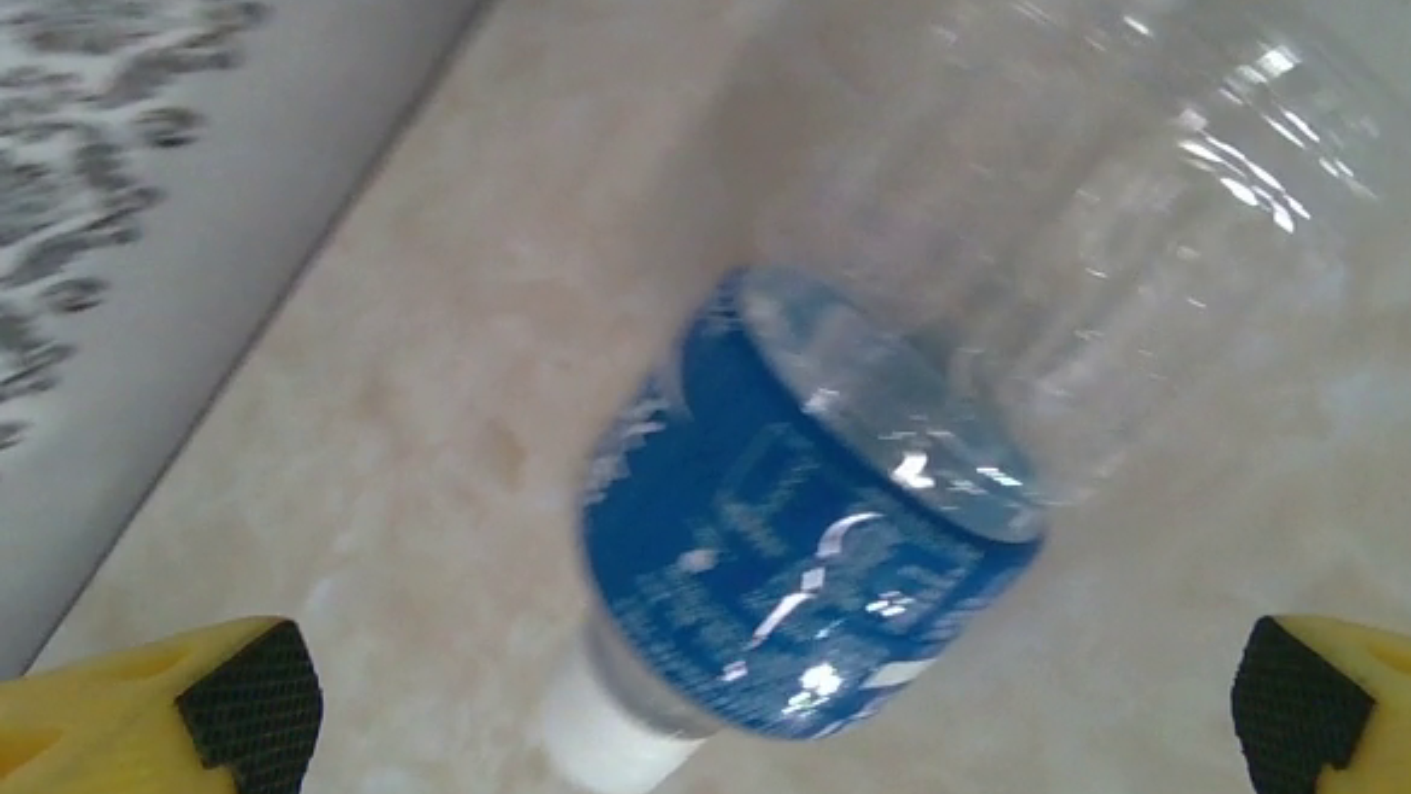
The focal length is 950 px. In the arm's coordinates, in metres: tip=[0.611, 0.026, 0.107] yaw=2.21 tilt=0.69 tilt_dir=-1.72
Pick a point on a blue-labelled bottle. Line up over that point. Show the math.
Blue-labelled bottle: pixel (801, 517)
Where the gripper would land: (904, 584)
Offset right in the image ≈ -0.011 m
Offset up in the image ≈ 0.009 m
Image right, in the arm's axes = (cos(yaw), sin(yaw)) = (cos(2.21), sin(2.21)) = (-0.597, 0.803)
Image up, in the arm's axes = (-sin(yaw), cos(yaw)) = (-0.803, -0.597)
Move = offset right × image right + offset up × image up = -0.011 × (-0.597, 0.803) + 0.009 × (-0.803, -0.597) = (-0.001, -0.014) m
New position = tip + move = (0.611, 0.026) + (-0.001, -0.014) = (0.610, 0.012) m
Length of the move = √((-0.001)² + (-0.014)²) = 0.014 m
Lined up before the move (within 0.02 m)? 0.014 < 0.02, so yes
